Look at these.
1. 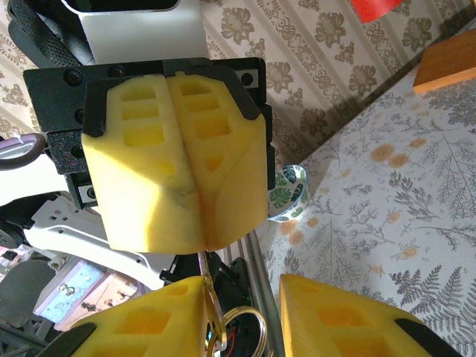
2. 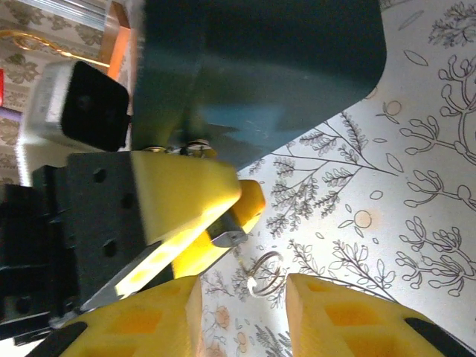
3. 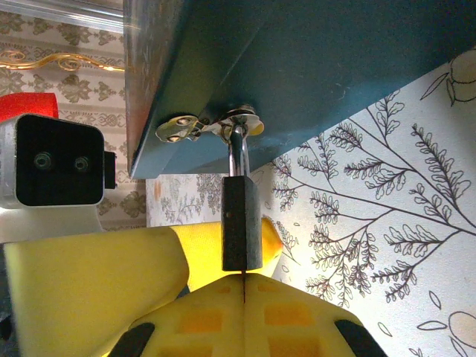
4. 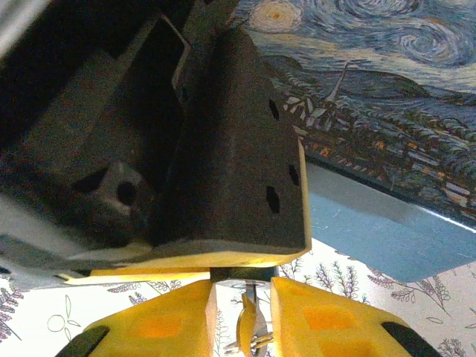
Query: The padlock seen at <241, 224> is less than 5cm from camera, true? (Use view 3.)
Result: No
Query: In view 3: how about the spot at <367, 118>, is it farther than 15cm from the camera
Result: No
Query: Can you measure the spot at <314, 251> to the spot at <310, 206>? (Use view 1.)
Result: Around 9.9cm.
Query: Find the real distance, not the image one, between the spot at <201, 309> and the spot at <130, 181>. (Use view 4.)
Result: Estimated: 4.4cm.
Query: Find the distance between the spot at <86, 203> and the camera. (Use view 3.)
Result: Its depth is about 14.3cm.
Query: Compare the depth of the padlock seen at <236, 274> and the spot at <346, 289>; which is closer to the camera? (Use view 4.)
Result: The padlock seen at <236, 274>, it seems.
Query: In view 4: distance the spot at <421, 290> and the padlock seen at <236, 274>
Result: Looks like 16.4cm.
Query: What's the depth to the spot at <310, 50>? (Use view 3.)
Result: Close to 6.7cm.
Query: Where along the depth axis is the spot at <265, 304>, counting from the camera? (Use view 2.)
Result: Maybe 19.2cm.
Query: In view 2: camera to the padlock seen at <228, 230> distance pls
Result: It's about 11.8cm away.
